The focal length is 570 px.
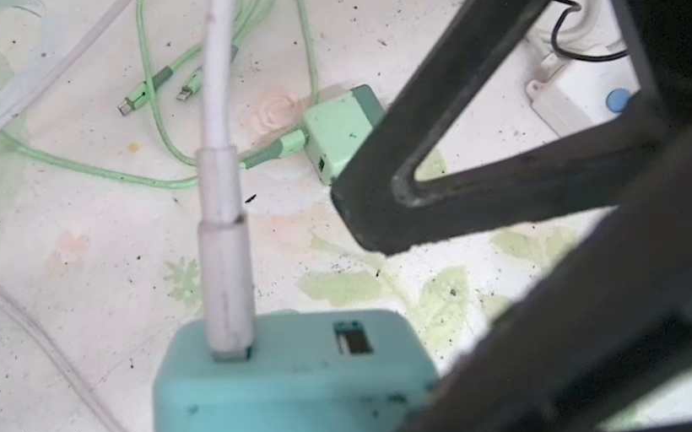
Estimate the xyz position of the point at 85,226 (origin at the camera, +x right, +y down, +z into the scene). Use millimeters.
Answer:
(-139, 5, 291)

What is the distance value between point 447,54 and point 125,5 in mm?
303

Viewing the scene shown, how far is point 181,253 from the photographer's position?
29.7cm

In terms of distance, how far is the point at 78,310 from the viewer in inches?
10.89

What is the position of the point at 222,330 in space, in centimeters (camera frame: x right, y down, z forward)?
(-1.8, 1.5, 8.2)

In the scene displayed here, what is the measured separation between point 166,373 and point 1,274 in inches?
9.69

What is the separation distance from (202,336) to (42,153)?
0.259 meters

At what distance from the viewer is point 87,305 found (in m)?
0.278

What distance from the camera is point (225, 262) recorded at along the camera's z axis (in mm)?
84

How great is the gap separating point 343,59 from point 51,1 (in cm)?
18.4

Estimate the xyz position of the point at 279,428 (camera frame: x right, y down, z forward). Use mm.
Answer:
(-9, 26, 76)

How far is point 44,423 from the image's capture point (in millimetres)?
257

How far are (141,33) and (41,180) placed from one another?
10.0cm

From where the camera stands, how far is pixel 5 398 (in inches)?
10.11

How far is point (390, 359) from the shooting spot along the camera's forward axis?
82 millimetres

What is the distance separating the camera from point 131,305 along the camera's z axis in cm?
28.3

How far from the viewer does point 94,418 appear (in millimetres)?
262
